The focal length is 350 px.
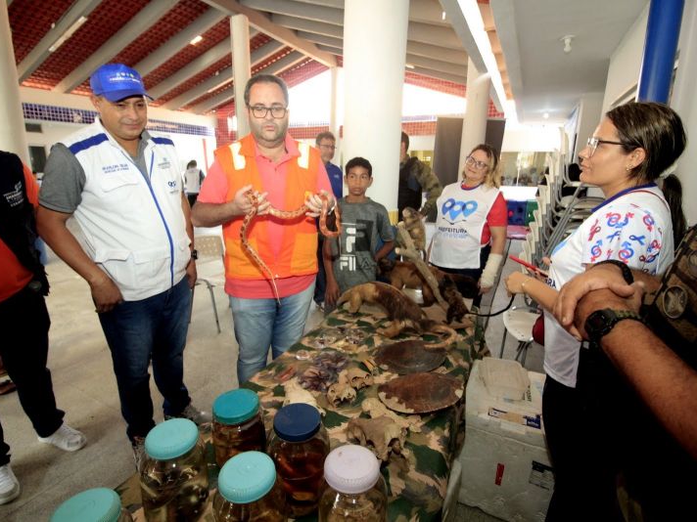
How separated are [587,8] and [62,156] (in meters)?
4.96

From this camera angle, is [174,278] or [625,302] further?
[174,278]

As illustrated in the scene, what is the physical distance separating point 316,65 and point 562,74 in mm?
13848

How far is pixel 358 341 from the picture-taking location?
1.70 meters

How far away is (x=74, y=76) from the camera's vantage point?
12.4 meters

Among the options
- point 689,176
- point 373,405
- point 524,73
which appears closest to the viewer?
point 373,405

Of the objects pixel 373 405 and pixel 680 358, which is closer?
pixel 680 358

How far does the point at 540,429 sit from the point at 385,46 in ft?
9.37

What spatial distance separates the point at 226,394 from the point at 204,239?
3549 mm

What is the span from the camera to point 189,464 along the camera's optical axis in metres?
0.77

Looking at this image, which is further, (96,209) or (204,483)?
(96,209)

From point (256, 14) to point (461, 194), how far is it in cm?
1142

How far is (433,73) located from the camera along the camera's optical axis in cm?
1373

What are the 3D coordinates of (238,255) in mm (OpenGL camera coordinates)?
(-583, 29, -1827)

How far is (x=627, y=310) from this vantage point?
698mm

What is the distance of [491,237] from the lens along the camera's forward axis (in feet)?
9.41

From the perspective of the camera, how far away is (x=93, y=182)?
158cm

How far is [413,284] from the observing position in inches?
92.8

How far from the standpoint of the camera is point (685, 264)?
70 centimetres

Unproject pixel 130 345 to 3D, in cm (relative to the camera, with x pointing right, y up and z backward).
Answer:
(-113, -44, -177)

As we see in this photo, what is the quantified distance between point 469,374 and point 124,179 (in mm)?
1888

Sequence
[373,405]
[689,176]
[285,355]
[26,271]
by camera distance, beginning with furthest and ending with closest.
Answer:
1. [689,176]
2. [26,271]
3. [285,355]
4. [373,405]

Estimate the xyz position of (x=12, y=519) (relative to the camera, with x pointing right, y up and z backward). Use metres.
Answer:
(-1.68, -1.30, -1.70)
